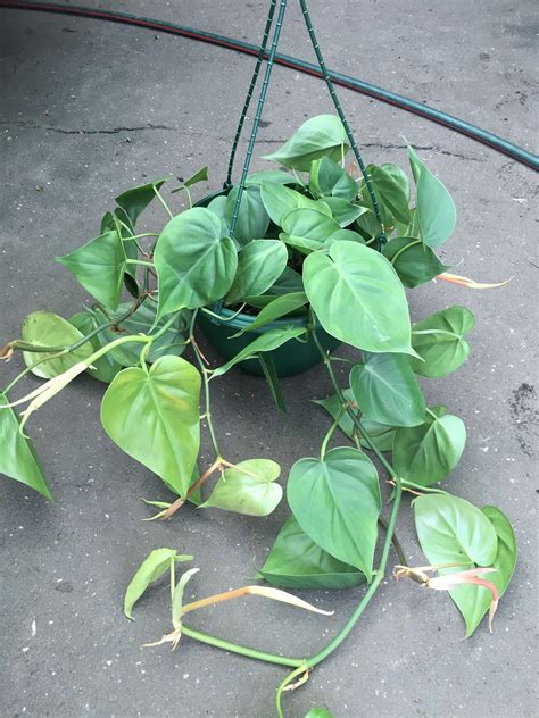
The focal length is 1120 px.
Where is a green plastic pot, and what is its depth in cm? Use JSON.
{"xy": [278, 357], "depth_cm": 115.9}
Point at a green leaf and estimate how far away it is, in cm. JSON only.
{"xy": [157, 418], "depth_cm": 96.2}
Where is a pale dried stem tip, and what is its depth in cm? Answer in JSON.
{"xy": [255, 592], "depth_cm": 99.0}
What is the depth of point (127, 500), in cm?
112.4
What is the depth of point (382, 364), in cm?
103.9
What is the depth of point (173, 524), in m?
1.107
